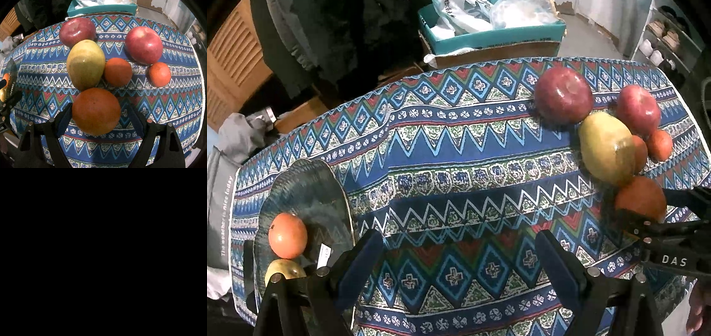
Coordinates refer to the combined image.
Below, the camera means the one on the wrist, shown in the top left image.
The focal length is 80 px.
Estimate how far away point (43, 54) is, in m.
0.167
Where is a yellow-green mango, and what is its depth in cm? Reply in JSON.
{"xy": [86, 64], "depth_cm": 9.5}
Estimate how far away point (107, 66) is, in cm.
11.2
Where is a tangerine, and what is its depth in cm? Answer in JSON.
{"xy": [160, 74], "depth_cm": 10.2}
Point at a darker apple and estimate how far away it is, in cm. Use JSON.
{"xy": [77, 31], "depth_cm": 11.2}
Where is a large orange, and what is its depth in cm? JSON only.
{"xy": [96, 112], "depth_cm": 8.2}
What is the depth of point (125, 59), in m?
0.152
